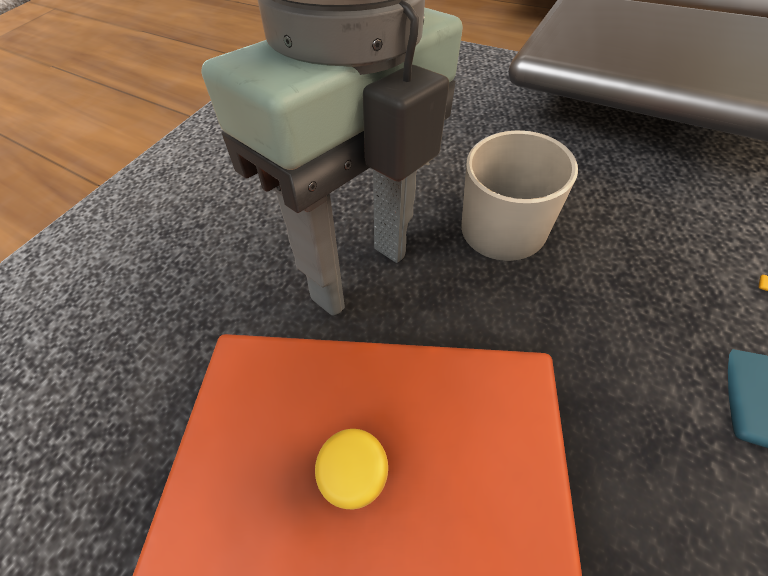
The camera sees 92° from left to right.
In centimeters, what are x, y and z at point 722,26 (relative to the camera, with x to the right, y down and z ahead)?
(27.1, -21.0, 29.7)

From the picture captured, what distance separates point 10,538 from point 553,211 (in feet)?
1.24

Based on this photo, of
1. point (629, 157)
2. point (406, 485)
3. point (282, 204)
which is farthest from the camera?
point (629, 157)

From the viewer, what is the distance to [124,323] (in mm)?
282

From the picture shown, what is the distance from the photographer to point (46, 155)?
431 mm

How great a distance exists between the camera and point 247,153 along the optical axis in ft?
0.51

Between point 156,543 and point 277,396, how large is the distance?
0.08 metres

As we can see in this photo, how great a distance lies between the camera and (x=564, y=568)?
0.482 ft

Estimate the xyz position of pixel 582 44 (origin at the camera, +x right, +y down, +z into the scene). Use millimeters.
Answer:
(162, -199, 303)

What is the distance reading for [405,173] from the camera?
0.16m

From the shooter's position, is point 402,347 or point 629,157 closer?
point 402,347

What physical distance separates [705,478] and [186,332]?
1.086 ft

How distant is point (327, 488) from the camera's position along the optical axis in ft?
0.48

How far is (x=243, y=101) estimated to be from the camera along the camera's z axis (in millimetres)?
130

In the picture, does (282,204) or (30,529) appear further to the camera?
(30,529)

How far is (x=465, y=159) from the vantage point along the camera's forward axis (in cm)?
34.2

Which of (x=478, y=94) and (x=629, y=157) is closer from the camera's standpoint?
(x=629, y=157)

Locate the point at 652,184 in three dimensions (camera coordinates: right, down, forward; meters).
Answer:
(0.221, -0.085, 0.305)

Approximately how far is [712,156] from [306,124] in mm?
361

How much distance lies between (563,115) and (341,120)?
307 mm

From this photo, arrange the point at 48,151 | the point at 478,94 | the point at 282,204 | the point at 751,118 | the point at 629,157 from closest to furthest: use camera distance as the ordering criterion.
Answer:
the point at 282,204
the point at 751,118
the point at 629,157
the point at 478,94
the point at 48,151

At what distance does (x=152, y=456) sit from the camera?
0.749 ft

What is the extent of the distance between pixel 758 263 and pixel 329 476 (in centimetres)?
31.7
